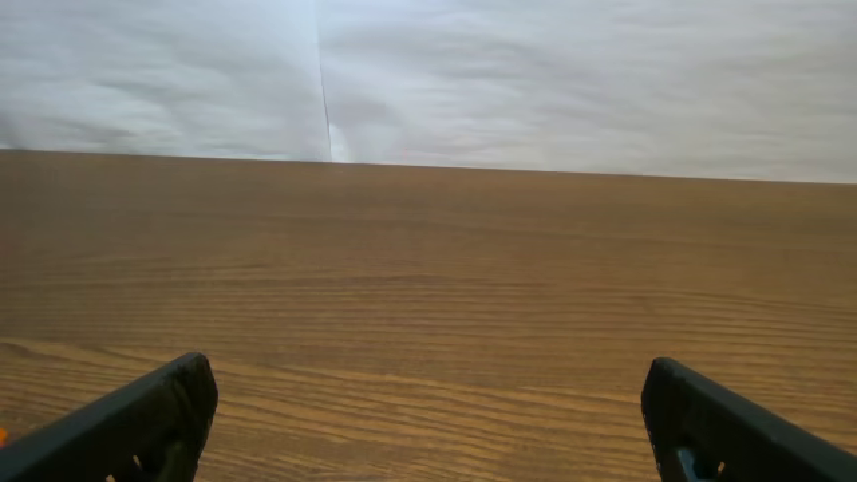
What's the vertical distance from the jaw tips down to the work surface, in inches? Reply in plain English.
To bring its tips level with the work surface, the hand must descend 7 in.
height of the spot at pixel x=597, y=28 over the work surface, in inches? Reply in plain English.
Measured up from the work surface, the spot at pixel x=597, y=28 is at 7 in.
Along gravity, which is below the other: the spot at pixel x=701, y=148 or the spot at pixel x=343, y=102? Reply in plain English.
The one that's lower is the spot at pixel x=701, y=148.
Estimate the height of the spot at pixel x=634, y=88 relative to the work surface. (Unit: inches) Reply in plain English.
Measured up from the work surface, the spot at pixel x=634, y=88 is at 4 in.
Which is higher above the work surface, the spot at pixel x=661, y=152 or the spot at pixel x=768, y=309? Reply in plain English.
The one that's higher is the spot at pixel x=661, y=152.
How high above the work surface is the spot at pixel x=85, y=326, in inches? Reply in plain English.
Measured up from the work surface, the spot at pixel x=85, y=326 is at 0 in.
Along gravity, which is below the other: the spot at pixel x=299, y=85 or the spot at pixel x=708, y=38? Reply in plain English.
The one that's lower is the spot at pixel x=299, y=85.
